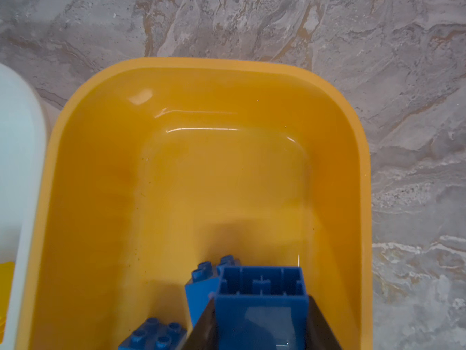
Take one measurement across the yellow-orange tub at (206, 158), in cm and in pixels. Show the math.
True size ≈ 16.3 cm
Edge pixels: (36, 223), (370, 221)
Size in pixels = √((370 - 36)² + (223 - 221)²) = 334 px
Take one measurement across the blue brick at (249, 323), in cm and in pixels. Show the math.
True size ≈ 3.0 cm
Edge pixels: (217, 323), (305, 325)
Size in pixels = √((305 - 217)² + (325 - 323)²) = 88 px
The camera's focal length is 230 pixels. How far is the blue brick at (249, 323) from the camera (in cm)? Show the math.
Depth = focal length · true size / size in pixels = 230 · 3.0 / 88 = 7.8 cm
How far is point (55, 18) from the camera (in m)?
0.20
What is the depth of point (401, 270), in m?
0.17
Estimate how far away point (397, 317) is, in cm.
17.1
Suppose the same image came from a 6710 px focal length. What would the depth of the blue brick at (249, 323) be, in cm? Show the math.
Depth = focal length · true size / size in pixels = 6710 · 3.0 / 88 = 228.8 cm
